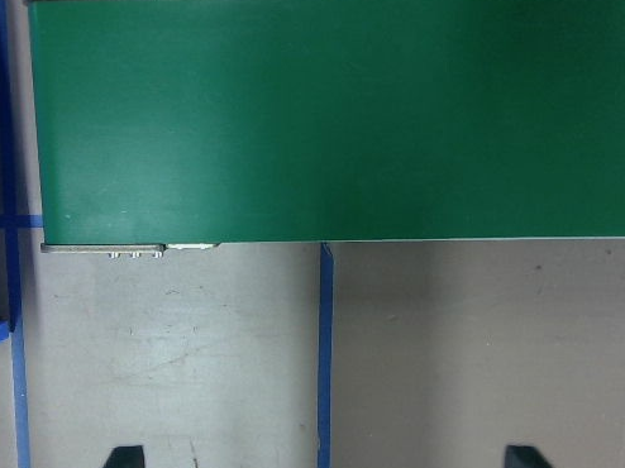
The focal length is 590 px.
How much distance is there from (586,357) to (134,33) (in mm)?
404

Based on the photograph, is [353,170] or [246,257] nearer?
[353,170]

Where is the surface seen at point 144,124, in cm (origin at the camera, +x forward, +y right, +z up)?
(36.6, -10.5, 6.9)

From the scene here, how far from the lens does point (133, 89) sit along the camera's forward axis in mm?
363

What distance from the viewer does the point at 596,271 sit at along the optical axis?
457mm

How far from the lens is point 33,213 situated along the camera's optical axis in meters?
0.436

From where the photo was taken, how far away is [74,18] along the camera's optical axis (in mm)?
355

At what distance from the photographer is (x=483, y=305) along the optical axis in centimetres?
45.7

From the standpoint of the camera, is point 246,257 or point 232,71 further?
point 246,257

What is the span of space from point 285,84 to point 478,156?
0.425 ft

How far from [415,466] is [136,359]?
0.238 m

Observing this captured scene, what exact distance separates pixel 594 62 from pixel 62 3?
328mm

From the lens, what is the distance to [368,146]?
373 millimetres

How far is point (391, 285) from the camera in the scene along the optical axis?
0.453 metres

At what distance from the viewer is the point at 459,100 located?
37.2 cm

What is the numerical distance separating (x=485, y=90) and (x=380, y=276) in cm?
15.6

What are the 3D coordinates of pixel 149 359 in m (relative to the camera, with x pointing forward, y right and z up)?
(0.453, -0.128, -0.099)

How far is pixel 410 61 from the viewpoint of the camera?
36.8 centimetres

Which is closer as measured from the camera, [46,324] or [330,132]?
[330,132]

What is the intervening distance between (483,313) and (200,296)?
0.718 ft

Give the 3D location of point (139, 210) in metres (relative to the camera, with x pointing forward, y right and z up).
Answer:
(0.371, -0.110, 0.015)
